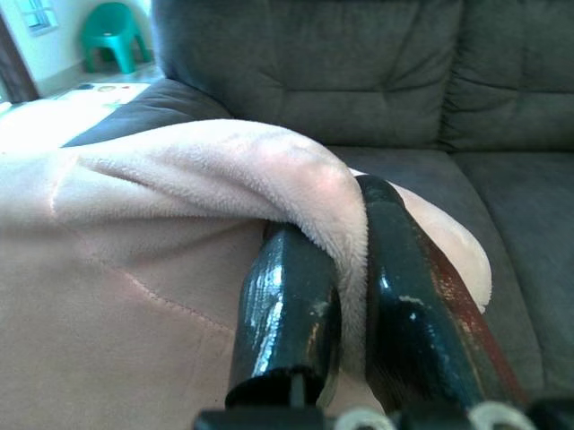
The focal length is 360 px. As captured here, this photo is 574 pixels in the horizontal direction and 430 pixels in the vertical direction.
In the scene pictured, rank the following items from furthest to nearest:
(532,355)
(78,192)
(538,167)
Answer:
1. (538,167)
2. (532,355)
3. (78,192)

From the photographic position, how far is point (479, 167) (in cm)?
79.8

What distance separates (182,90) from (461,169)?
2.127ft

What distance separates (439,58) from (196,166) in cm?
87.3

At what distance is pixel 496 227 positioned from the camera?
2.036ft

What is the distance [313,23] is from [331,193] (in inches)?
32.14

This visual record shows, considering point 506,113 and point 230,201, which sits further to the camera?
point 506,113

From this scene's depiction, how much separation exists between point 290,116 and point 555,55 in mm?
588

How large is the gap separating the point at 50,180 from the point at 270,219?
72 millimetres

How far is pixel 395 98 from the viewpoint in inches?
32.58

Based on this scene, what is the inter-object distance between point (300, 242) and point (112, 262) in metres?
0.062

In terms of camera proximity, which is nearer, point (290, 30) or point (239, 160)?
point (239, 160)

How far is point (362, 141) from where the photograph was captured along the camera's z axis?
0.850 m

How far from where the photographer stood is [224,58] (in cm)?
80.4

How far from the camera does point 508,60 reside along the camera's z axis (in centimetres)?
79.7

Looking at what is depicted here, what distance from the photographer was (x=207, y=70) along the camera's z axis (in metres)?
0.816

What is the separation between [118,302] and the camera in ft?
0.328

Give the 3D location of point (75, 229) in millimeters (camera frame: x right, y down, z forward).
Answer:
(-57, 6, 97)

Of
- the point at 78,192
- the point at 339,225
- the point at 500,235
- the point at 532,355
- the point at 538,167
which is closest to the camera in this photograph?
the point at 339,225

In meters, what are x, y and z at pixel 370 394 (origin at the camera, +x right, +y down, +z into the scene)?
(0.015, 0.033, 0.064)

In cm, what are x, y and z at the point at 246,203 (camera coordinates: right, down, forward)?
(-0.8, -0.1, 7.0)

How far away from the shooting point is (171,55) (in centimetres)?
83.2

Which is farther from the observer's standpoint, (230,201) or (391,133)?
(391,133)
